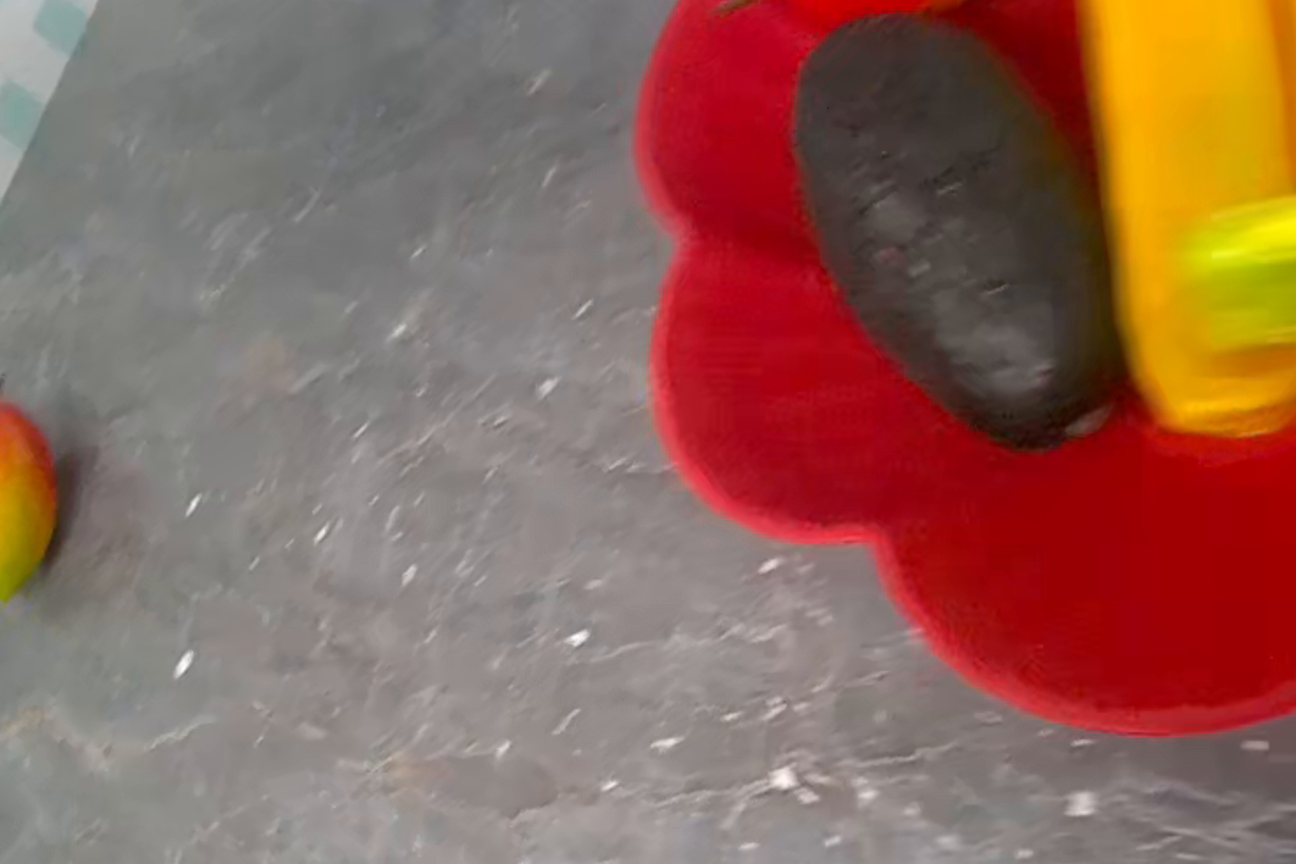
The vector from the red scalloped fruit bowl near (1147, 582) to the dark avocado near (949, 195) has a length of 8 cm.
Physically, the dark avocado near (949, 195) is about 9 cm in length.
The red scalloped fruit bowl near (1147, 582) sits 21 cm from the camera.
